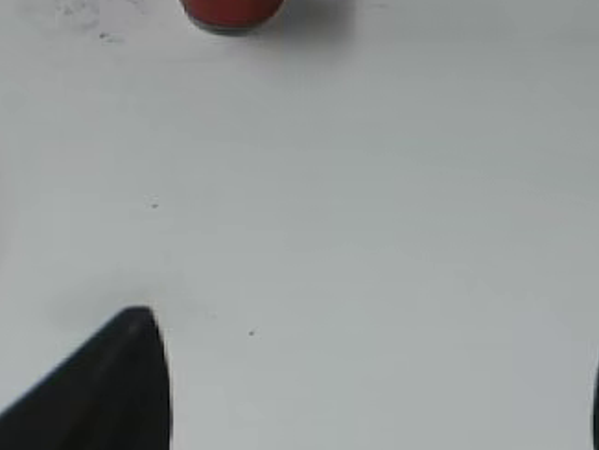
3D distance between the spot at pixel (34, 142) and the spot at pixel (524, 106) (cm) = 23.4
viewer distance to the spot at pixel (520, 402) (cm) = 34.9
the spot at pixel (181, 190) camera depth (cm) = 41.6
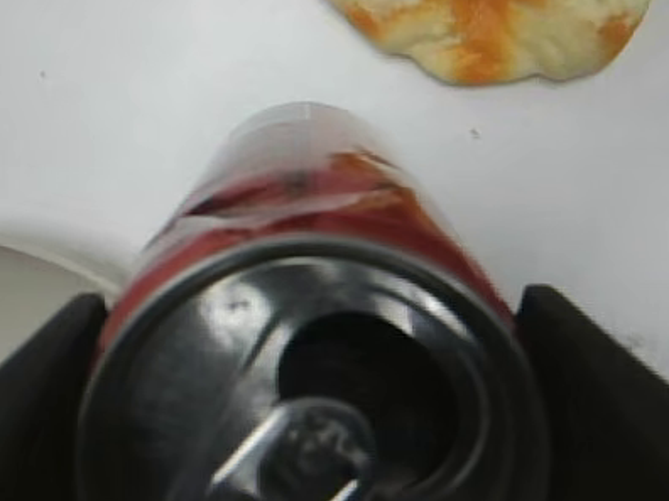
3D distance between the spot at pixel (492, 235) and the spot at pixel (428, 368) (cm) = 17.0
viewer distance to the spot at pixel (255, 481) (cm) = 8.2
the spot at pixel (316, 292) camera depth (cm) = 8.6
